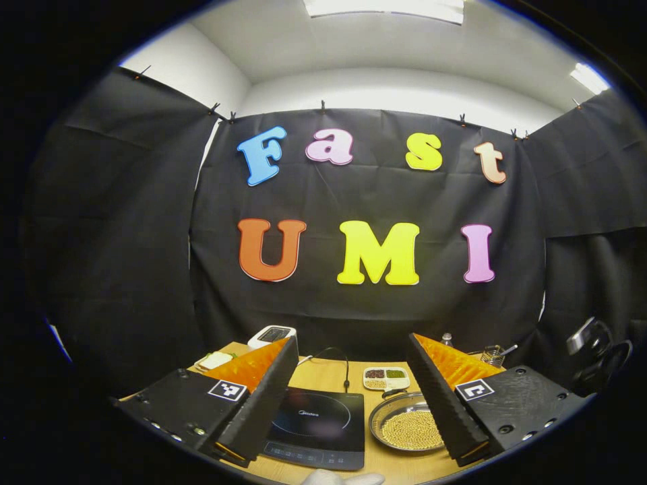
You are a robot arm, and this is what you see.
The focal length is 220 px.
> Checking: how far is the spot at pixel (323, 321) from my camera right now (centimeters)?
Approx. 83.6 cm
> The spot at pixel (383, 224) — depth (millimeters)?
Approx. 874 mm
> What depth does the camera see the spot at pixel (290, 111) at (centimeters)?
Approx. 99.0 cm
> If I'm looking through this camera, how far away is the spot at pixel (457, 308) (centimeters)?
Approx. 76.7 cm
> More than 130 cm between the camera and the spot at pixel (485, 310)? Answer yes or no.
No
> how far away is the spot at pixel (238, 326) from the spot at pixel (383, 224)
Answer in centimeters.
Approx. 83.6 cm
